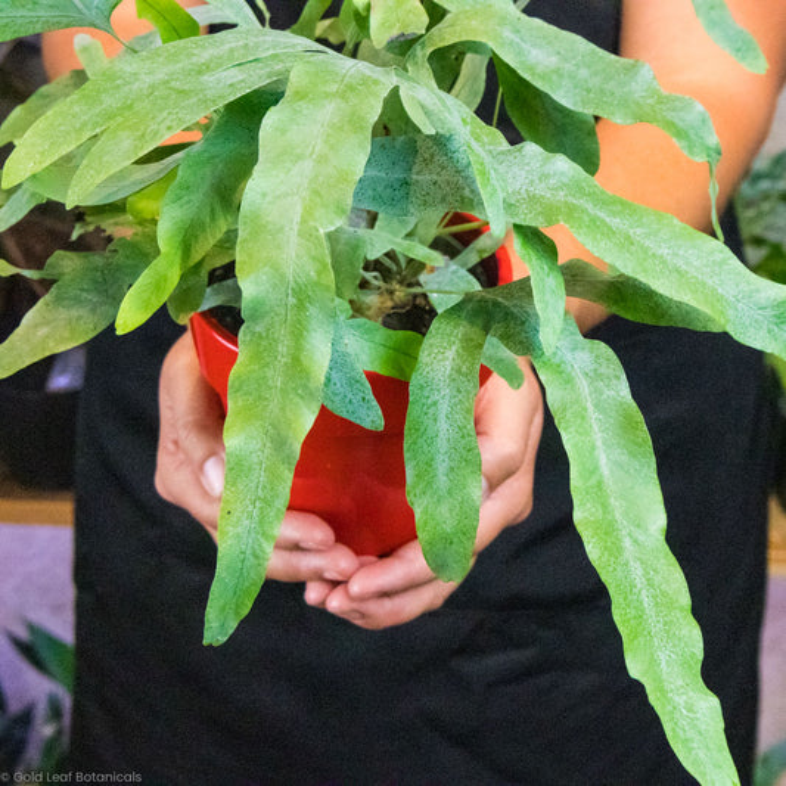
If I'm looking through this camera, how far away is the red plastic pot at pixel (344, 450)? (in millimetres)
The red plastic pot at pixel (344, 450) appears at a camera distance of 571 millimetres.
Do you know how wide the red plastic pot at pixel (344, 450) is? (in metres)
The width across the red plastic pot at pixel (344, 450) works out to 0.147 metres.
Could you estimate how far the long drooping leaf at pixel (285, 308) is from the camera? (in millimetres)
From where the picture was taken, the long drooping leaf at pixel (285, 308) is about 415 millimetres away.
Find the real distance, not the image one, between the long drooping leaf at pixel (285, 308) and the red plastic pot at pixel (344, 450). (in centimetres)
distance from the long drooping leaf at pixel (285, 308) to the red plastic pot at pixel (344, 450) is roughly 16.7 centimetres
